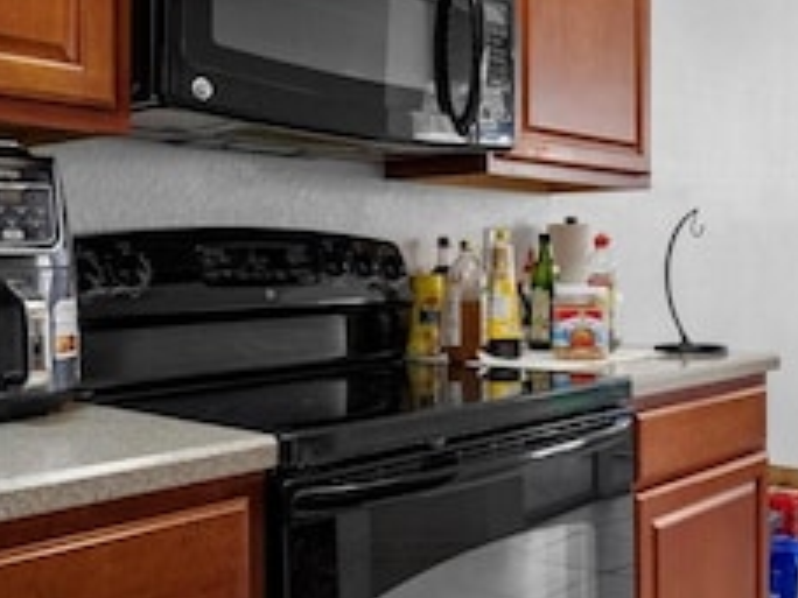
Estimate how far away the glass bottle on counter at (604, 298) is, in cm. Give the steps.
Endpoints: (597, 229), (611, 350)
True size ≈ 29.3 cm
Apparent size = √((611 − 597)² + (350 − 229)²) = 122 px
Focal length ≈ 1070 px
Depth = focal length × true size ÷ apparent size = 1070 × 29.3 ÷ 122 = 257.0 cm
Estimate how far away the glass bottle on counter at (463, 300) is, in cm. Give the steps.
Endpoints: (466, 238), (461, 362)
True size ≈ 27.3 cm
Apparent size = √((466 − 461)² + (362 − 238)²) = 124 px
Depth = focal length × true size ÷ apparent size = 1070 × 27.3 ÷ 124 = 235.6 cm
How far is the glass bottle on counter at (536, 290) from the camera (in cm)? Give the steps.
Endpoints: (542, 231), (535, 349)
True size ≈ 28.8 cm
Apparent size = √((542 − 535)² + (349 − 231)²) = 118 px
Depth = focal length × true size ÷ apparent size = 1070 × 28.8 ÷ 118 = 261.2 cm
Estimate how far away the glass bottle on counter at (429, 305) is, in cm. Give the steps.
Endpoints: (436, 238), (430, 359)
True size ≈ 25.9 cm
Apparent size = √((436 − 430)² + (359 − 238)²) = 121 px
Depth = focal length × true size ÷ apparent size = 1070 × 25.9 ÷ 121 = 229.0 cm
